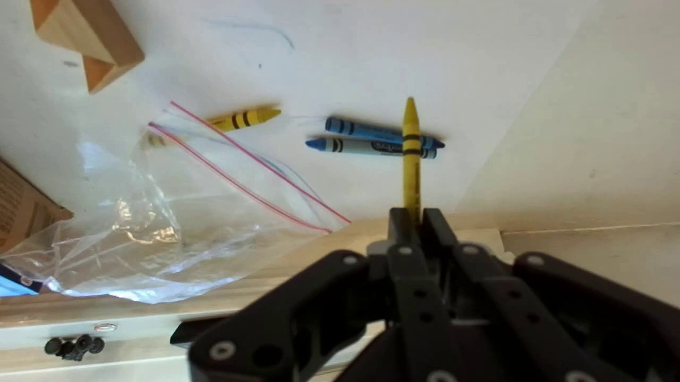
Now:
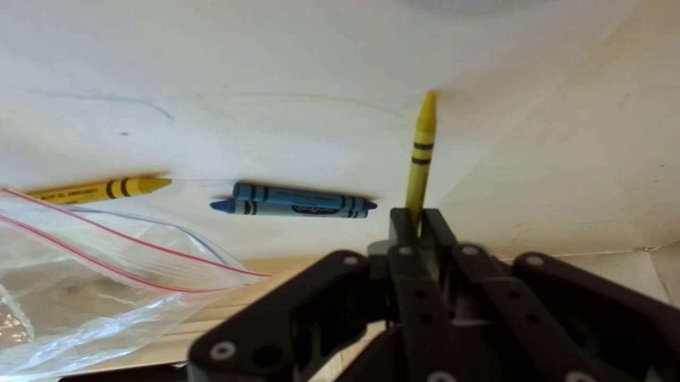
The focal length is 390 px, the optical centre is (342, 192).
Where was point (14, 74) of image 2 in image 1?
[199, 5]
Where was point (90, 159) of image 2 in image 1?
[227, 91]
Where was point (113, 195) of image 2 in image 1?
[238, 125]
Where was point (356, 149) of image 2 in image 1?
[429, 76]
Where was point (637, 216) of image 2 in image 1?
out of view
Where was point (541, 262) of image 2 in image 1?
on the gripper
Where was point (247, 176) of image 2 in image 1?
[339, 110]
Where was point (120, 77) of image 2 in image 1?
[265, 5]
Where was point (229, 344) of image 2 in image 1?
on the gripper
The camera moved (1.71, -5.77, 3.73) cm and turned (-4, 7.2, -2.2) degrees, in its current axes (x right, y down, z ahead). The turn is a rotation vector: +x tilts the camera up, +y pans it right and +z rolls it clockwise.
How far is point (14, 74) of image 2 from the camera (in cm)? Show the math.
In image 1: (199, 5)
Lens distortion: small
With the camera's turn undone = (199, 5) rotated by (4, -7.2, 2.2) degrees = (142, -49)
Shift in x = 142 - 14 = 128 px
Pixels from centre = 142 - 342 = -200 px
Depth = (focal length * move right - pixels from centre * move ahead) / shift = (390 * 1.71 - (-200) * 3.73) / 128 = (666.9 - (-746)) / 128 = 1412.9 / 128 = 11.0 cm
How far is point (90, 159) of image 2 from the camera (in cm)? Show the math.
In image 1: (227, 91)
Lens distortion: small
With the camera's turn undone = (227, 91) rotated by (4, -7.2, 2.2) degrees = (173, 50)
Shift in y = 50 - 159 = -109 px
Pixels from centre = 50 - 192 = -142 px
Depth = (focal length * move down - pixels from centre * move ahead) / shift = (390 * (-5.77) - (-142) * 3.73) / (-109) = (-2250.3 - (-529.66)) / (-109) = -1720.64 / (-109) = 15.8 cm
